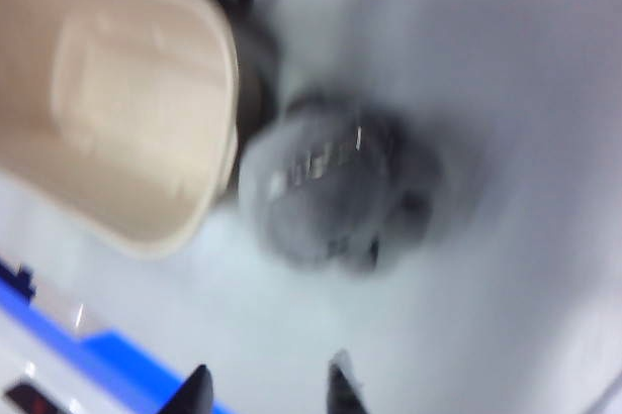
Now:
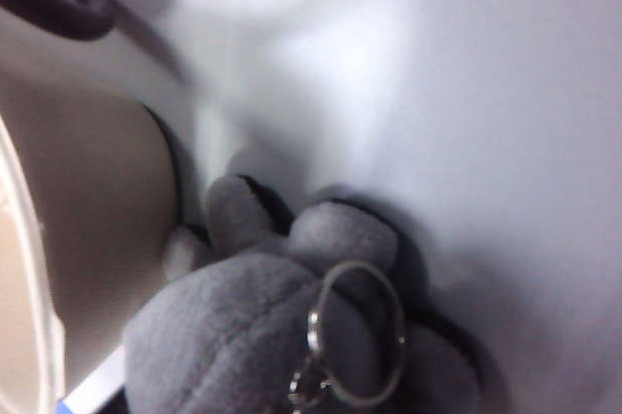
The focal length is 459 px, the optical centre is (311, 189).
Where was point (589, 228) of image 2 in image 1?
[474, 92]
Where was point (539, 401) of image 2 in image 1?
[456, 183]
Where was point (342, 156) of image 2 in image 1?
[362, 75]
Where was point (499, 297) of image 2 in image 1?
[437, 133]
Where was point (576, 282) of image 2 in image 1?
[470, 118]
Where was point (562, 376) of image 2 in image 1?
[466, 166]
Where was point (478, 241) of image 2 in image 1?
[428, 108]
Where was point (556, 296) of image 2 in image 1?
[462, 126]
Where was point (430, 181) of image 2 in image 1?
[406, 82]
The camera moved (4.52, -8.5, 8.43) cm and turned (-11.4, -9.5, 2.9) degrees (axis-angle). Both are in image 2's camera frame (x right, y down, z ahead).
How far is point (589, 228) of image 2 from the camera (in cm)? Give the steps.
Same point in image 1: (474, 92)
Lens distortion: small
Corrected for the turn = (474, 92) rotated by (11.4, 9.5, -2.9) degrees = (573, -33)
Parallax in y = -33 − 228 = -261 px
Pixels from centre = -33 − 189 = -222 px
Depth = (focal length × move down − pixels from centre × move ahead) / parallax = (459 × (-8.5) − (-222) × 8.43) / (-261) = (-3901.5 − (-1871.46)) / (-261) = -2030.04 / (-261) = 7.8 cm
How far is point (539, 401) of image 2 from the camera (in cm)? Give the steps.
Same point in image 1: (456, 183)
Lens distortion: small
Corrected for the turn = (456, 183) rotated by (11.4, 9.5, -2.9) degrees = (547, 76)
Parallax in y = 76 − 401 = -325 px
Pixels from centre = 76 − 189 = -113 px
Depth = (focal length × move down − pixels from centre × move ahead) / parallax = (459 × (-8.5) − (-113) × 8.43) / (-325) = (-3901.5 − (-952.59)) / (-325) = -2948.91 / (-325) = 9.1 cm
